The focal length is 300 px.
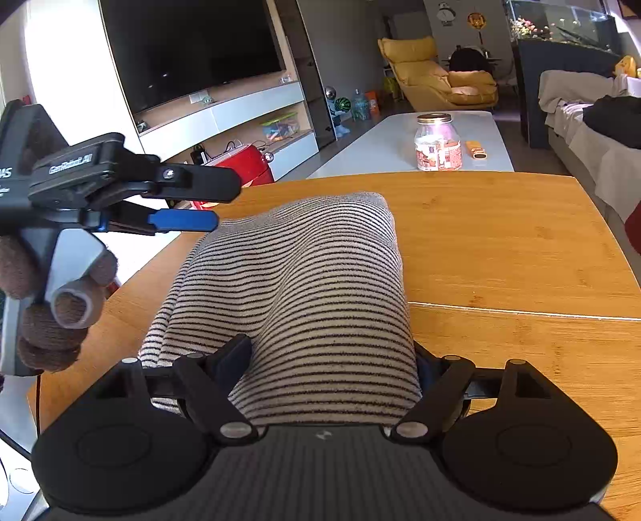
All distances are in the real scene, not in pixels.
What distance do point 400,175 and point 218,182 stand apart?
318 mm

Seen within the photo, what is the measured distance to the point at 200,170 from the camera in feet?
0.439

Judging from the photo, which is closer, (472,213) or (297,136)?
(472,213)

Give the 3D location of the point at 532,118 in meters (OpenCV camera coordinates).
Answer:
(1.541, -1.140, 1.589)

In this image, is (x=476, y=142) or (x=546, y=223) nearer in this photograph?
(x=546, y=223)

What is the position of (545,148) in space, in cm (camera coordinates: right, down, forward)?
(167.0, -93.8, 164.6)

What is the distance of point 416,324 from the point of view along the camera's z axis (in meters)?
0.190

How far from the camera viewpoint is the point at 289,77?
2.328 m

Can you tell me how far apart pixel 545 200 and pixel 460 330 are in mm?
218

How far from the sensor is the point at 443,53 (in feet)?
13.317

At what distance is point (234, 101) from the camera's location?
182.0 cm

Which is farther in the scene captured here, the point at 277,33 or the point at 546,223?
the point at 277,33

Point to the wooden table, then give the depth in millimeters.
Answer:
(500, 248), 224 millimeters

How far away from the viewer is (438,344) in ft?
0.564

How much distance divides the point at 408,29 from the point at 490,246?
653.6 cm

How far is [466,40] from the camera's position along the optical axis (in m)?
3.781

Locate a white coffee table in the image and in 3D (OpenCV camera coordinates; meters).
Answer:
(392,148), at (0.231, -0.416, 0.929)

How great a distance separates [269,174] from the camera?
817mm

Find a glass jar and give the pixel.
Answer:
[438,142]

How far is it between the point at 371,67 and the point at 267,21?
114.23 inches

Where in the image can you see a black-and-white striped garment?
(312, 288)
